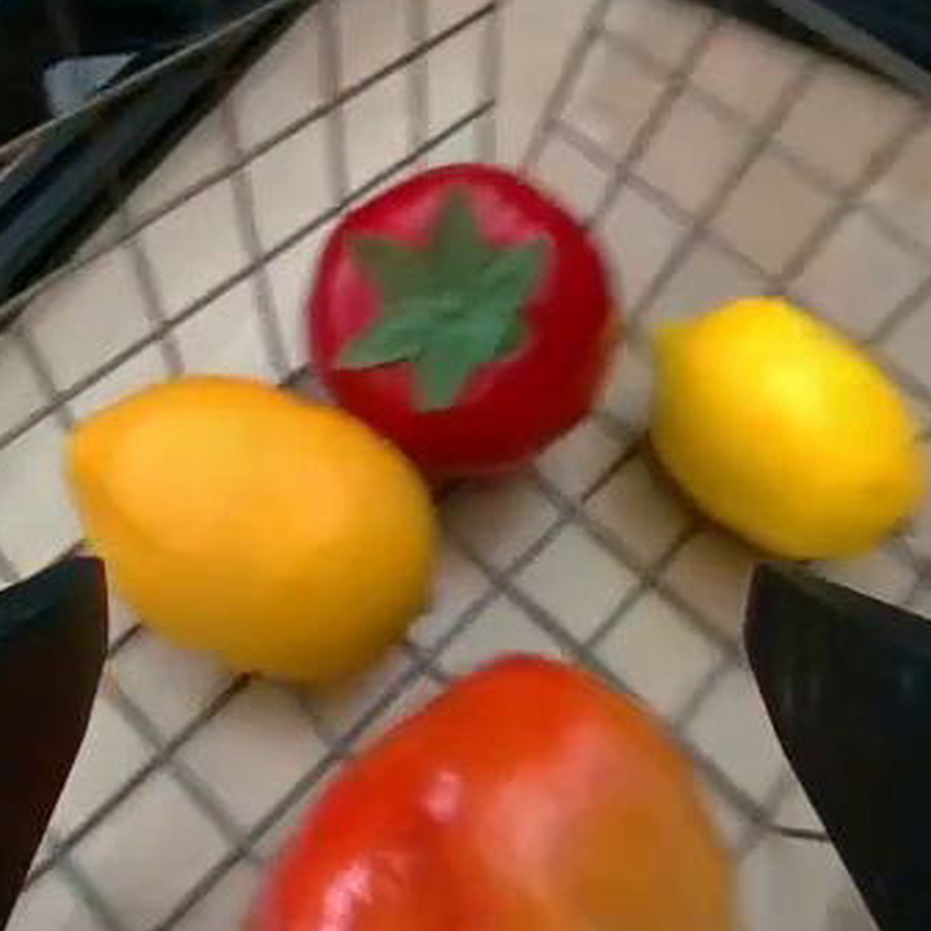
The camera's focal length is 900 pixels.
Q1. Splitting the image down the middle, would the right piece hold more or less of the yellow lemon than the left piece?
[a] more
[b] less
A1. [b] less

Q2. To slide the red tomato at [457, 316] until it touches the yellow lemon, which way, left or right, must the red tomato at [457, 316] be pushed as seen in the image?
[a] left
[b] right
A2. [a] left

